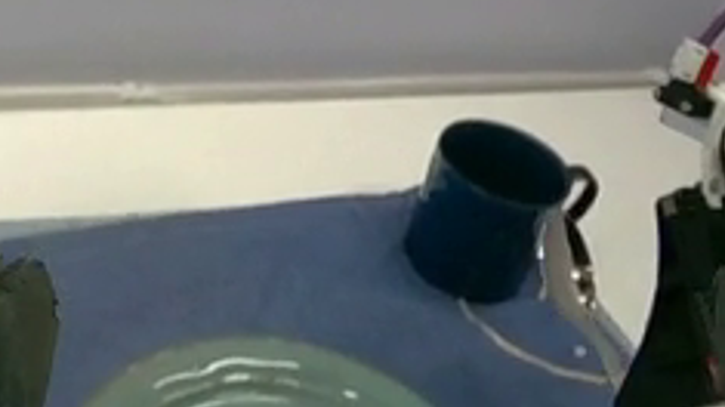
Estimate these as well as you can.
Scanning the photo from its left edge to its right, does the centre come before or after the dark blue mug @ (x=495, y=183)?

Before

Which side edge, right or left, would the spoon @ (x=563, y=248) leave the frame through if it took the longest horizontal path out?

Left

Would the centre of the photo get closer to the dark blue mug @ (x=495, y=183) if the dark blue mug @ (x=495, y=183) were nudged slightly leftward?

Yes

